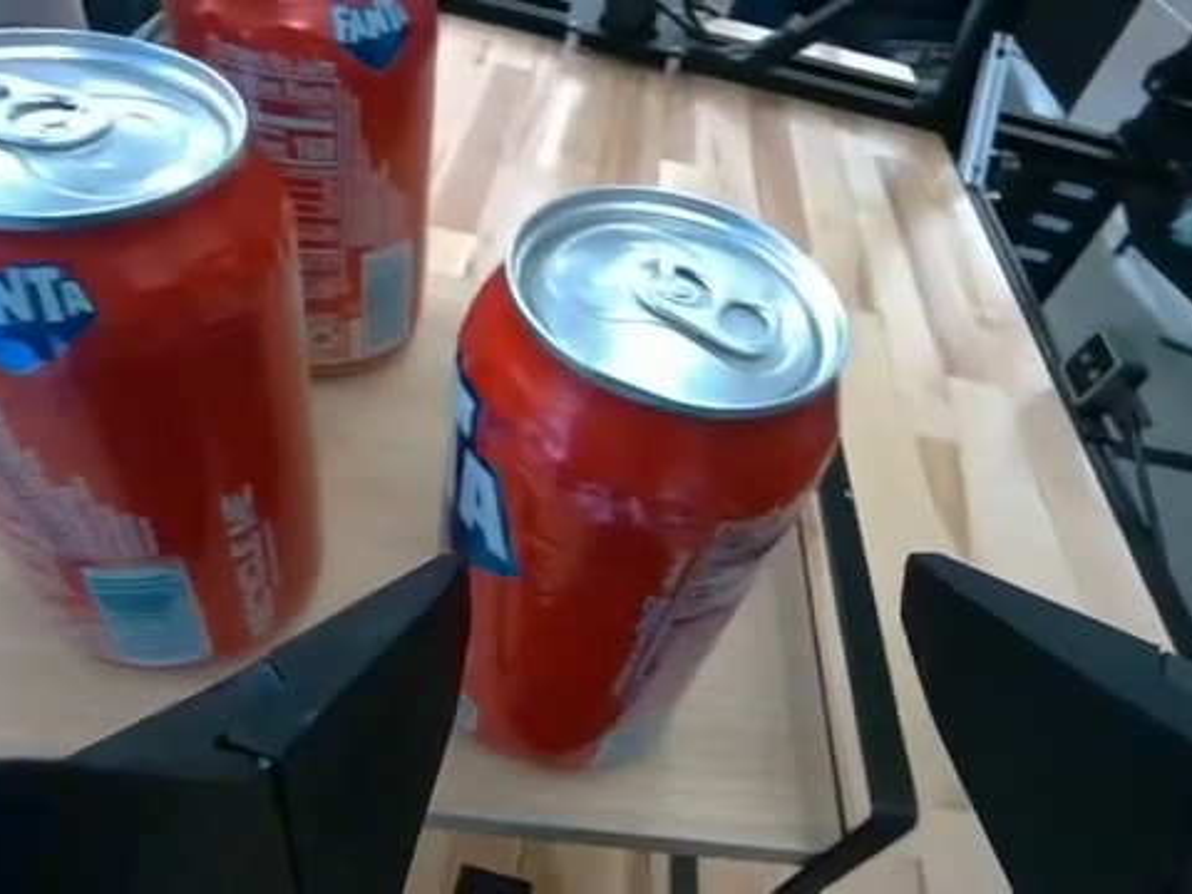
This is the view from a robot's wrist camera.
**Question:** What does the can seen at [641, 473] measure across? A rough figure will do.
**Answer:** 2 in.

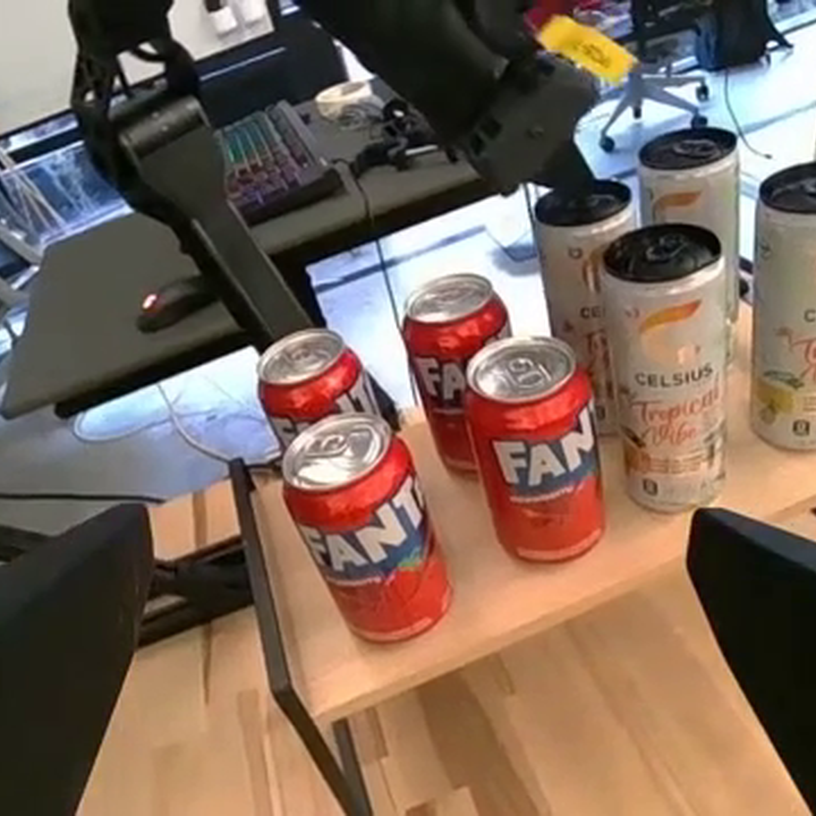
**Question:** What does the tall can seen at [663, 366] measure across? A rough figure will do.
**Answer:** 2 in.

